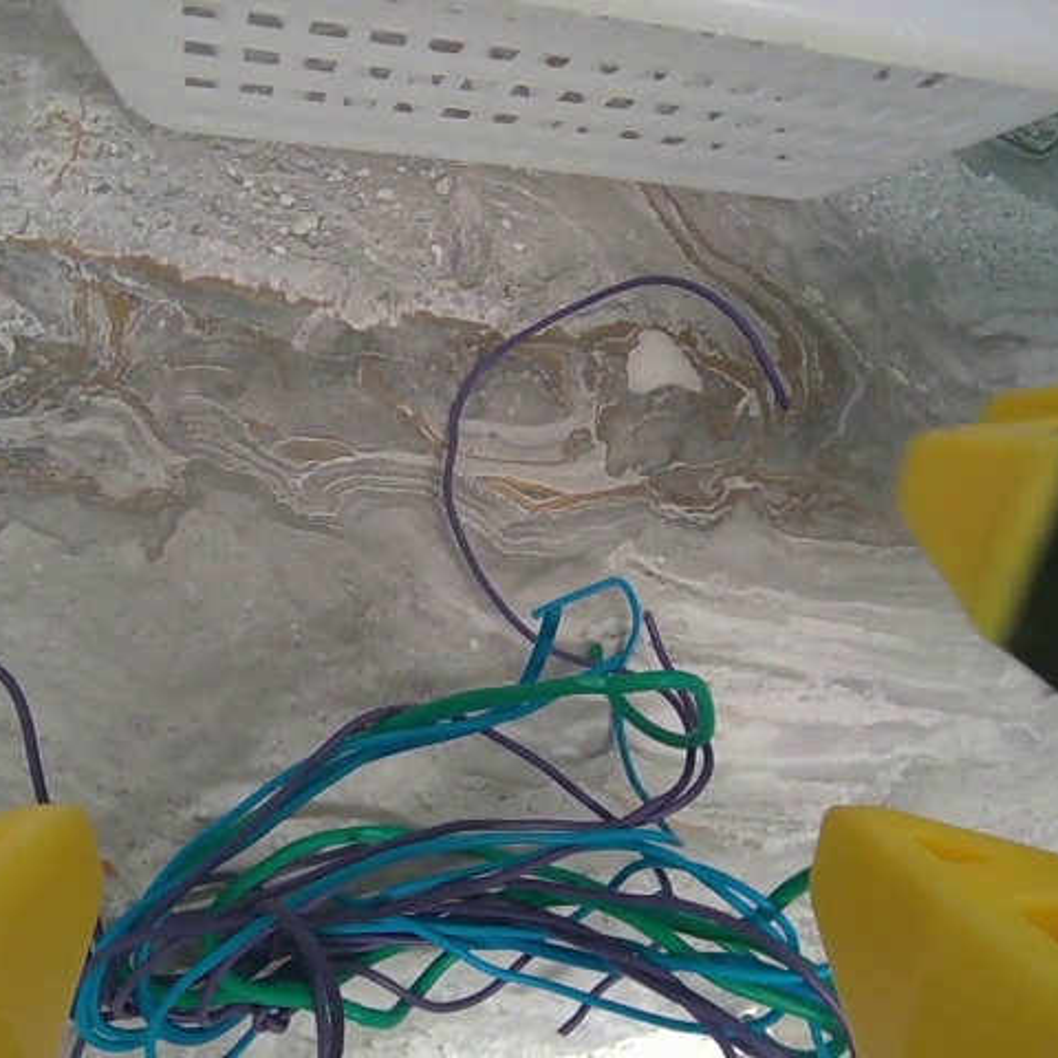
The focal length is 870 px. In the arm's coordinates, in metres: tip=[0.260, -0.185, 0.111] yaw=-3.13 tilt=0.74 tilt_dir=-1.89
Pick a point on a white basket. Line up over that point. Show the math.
White basket: at (693, 93)
Going straight down, the gripper lands at: (327, 801)
Offset right in the picture ≈ 0.064 m
Offset up in the picture ≈ 0.144 m
Picture right, in the arm's axes = (cos(yaw), sin(yaw)) = (cos(-3.13), sin(-3.13)) = (-1.000, -0.012)
Picture up, in the arm's axes = (-sin(yaw), cos(yaw)) = (0.012, -1.000)
Move = offset right × picture right + offset up × picture up = 0.064 × (-1.000, -0.012) + 0.144 × (0.012, -1.000) = (-0.062, -0.145) m
Target = tip + move = (0.260, -0.185) + (-0.062, -0.145) = (0.198, -0.330) m
Length of the move = √((-0.062)² + (-0.145)²) = 0.158 m
Lined up already (within 0.02 m)? 0.158 ≥ 0.02, so no
